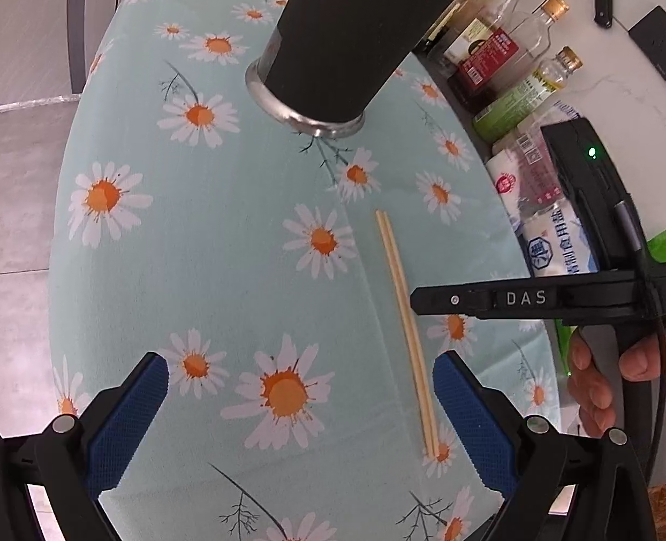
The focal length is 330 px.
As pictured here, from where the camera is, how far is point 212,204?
0.644ft

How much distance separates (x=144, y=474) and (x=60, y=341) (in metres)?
0.09

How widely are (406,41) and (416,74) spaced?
25.7cm

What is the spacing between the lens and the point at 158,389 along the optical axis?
95mm

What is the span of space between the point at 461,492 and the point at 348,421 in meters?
0.13

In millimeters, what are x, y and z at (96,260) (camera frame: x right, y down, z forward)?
(-131, -5, 150)

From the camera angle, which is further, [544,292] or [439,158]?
[439,158]

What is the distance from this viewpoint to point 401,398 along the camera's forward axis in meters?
0.21

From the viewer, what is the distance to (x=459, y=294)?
0.608 ft

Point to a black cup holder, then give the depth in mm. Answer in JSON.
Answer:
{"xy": [355, 35], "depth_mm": 182}

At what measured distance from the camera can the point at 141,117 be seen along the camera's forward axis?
19.0 cm

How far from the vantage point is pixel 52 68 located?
758 millimetres

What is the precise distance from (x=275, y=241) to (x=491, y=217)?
268 millimetres

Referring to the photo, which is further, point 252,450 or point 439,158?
point 439,158

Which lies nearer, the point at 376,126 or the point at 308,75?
the point at 308,75

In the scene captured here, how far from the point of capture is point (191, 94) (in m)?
0.22

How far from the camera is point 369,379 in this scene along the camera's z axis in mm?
206

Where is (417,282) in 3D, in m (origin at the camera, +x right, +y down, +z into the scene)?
(0.067, 0.009, 0.256)
